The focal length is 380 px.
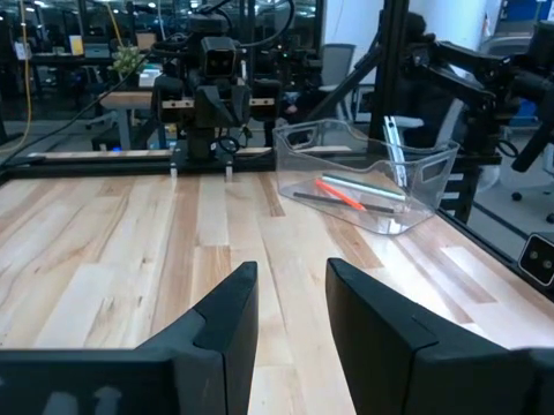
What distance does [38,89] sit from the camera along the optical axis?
13.412 feet

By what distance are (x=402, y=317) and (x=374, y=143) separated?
67.9 centimetres

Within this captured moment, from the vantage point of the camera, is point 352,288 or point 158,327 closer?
point 352,288

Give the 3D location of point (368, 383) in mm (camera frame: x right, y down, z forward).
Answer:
(18, 35, 76)

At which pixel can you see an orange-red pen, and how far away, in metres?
(341, 191), 0.553 metres

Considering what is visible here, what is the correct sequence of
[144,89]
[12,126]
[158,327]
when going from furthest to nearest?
[12,126]
[144,89]
[158,327]

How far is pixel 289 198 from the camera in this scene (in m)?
0.630

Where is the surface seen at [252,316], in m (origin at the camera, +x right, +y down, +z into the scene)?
(-0.006, 0.025, 0.084)

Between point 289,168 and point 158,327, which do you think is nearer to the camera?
point 158,327

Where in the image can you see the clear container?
[367,173]

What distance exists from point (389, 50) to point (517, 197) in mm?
2885

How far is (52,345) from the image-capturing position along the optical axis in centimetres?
30.6

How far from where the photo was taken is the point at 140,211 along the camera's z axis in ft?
1.861

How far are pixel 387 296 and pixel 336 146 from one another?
681mm

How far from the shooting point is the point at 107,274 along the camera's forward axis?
405 mm

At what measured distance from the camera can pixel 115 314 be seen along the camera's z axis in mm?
347

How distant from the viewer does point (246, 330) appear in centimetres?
7.7

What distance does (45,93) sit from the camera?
162.63 inches

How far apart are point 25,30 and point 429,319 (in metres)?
4.342
